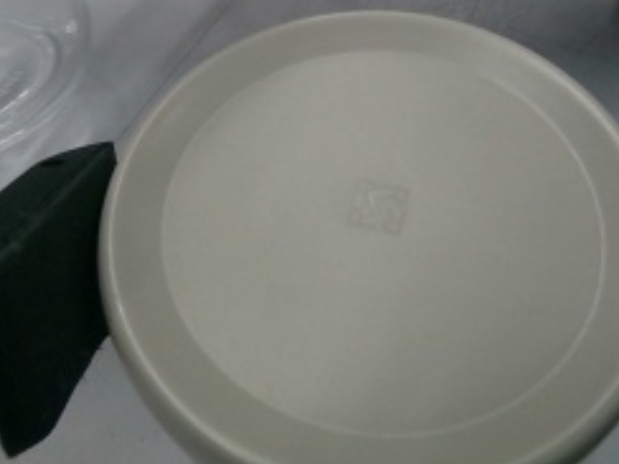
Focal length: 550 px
[INFO] sensor-to-white lid at x=384, y=257 distance (mm): 78
[INFO] the spot at pixel x=546, y=16 camera depth (mm): 226
[INFO] the spot at pixel x=546, y=16–the white lid at x=384, y=257 distance (mm): 197
[INFO] the spot at pixel x=437, y=257 z distance from camera (mm): 78
[INFO] depth to the spot at pixel x=21, y=191 (mm): 80
[INFO] the spot at pixel x=117, y=406 to the spot at pixel x=364, y=100 depth separation (mm): 56
[INFO] depth at the spot at pixel x=602, y=232 (mm): 76
